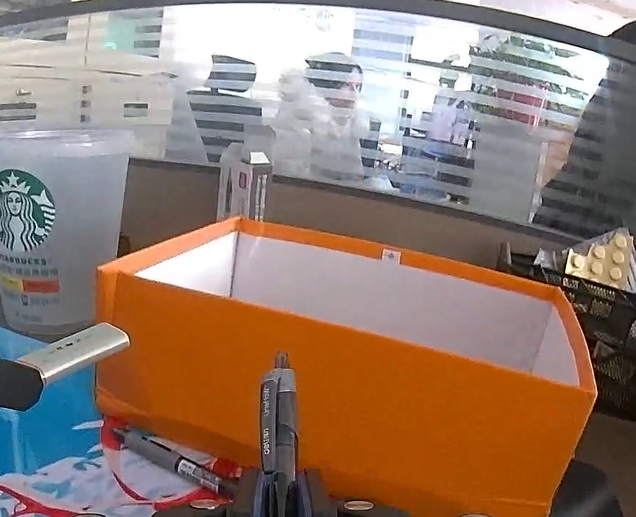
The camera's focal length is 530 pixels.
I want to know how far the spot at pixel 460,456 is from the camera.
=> 24.9 cm
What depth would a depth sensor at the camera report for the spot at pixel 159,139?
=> 64.3 cm
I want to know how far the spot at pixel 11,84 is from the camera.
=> 69.4 cm
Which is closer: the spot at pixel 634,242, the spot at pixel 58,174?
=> the spot at pixel 58,174
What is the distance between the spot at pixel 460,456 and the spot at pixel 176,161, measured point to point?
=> 50.0 cm
